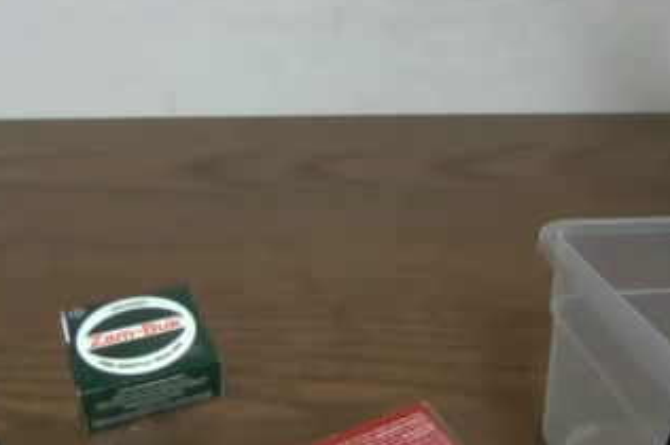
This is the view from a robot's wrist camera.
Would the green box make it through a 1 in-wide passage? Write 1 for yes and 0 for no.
0
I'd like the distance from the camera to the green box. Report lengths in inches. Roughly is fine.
12 in
